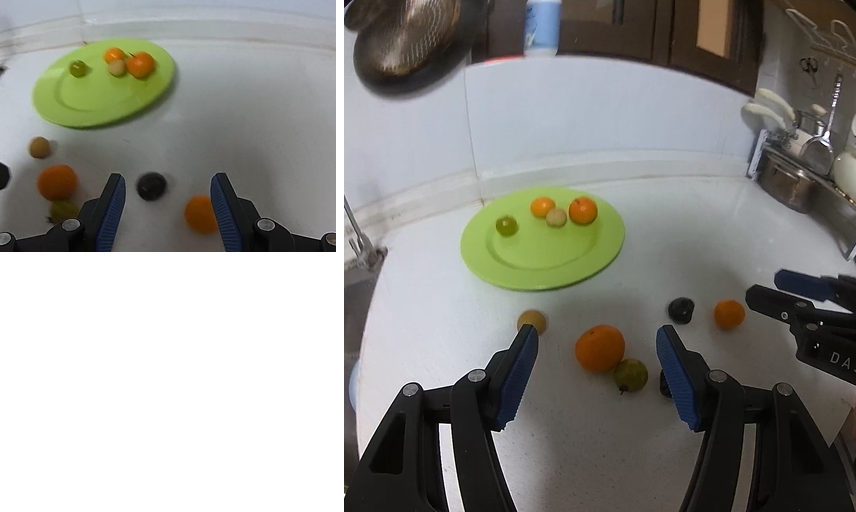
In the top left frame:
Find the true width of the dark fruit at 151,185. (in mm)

around 28mm

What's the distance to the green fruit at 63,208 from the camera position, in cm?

around 18.8cm

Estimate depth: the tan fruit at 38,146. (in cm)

around 24.7cm

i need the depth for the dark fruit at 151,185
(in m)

around 0.204m

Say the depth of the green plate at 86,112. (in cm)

around 30.1cm

